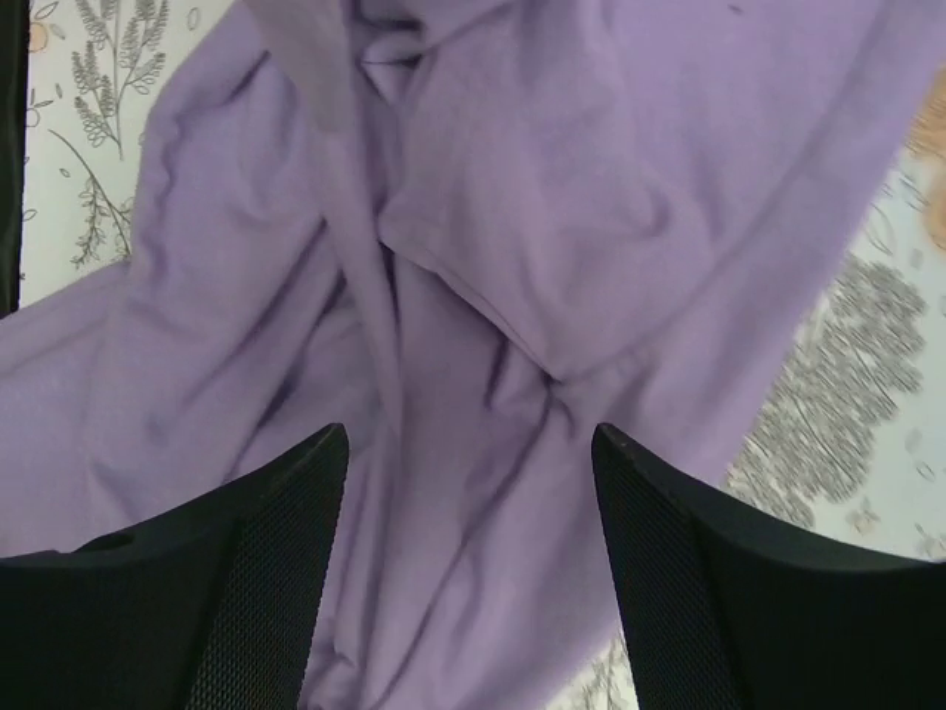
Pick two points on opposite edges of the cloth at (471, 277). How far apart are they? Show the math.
Physical size ~ 26.8 cm
Endpoints: (152, 114), (751, 421)
Size in pixels = sqrt((751 - 152)**2 + (421 - 114)**2) = 673 px
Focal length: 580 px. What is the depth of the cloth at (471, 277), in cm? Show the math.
Depth = focal length * physical size / size in pixels = 580 * 26.8 / 673 = 23.1 cm
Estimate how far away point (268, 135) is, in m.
0.23
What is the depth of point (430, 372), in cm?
23.1
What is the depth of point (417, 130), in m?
0.23
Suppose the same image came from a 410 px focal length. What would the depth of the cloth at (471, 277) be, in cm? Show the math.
Depth = focal length * physical size / size in pixels = 410 * 26.8 / 673 = 16.3 cm
